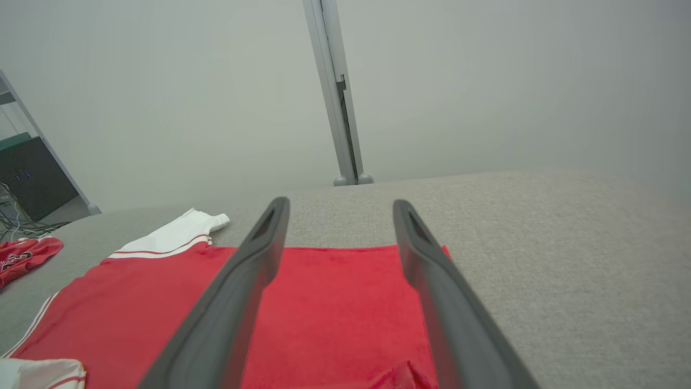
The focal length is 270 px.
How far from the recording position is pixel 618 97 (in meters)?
0.53

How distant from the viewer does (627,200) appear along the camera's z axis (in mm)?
282

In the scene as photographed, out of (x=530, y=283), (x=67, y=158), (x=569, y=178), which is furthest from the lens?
(x=67, y=158)

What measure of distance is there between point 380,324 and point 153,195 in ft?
3.19

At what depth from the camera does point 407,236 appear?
0.09m

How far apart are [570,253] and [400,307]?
0.17m

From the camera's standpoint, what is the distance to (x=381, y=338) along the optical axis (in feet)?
0.63

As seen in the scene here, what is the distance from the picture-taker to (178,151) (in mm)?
775

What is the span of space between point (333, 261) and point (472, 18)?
0.55m

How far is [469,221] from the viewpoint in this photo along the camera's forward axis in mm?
292

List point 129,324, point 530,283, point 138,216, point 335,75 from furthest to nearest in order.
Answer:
point 335,75
point 138,216
point 129,324
point 530,283

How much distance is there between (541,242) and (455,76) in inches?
17.29

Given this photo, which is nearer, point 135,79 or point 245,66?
point 245,66

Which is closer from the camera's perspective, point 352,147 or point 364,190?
point 364,190

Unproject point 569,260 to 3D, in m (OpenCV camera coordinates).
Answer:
(0.200, 0.061, 0.225)

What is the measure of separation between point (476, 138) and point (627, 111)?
31.1 cm

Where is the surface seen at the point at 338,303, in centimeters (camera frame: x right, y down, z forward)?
(-0.5, 9.6, 22.5)

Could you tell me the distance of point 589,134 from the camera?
0.57 metres

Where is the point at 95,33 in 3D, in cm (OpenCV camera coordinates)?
(-63.1, -39.9, 63.0)

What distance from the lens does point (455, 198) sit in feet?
1.12

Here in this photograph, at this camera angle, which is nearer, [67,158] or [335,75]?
[335,75]

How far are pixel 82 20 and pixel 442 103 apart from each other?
2.985 ft

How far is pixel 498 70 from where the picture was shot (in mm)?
544
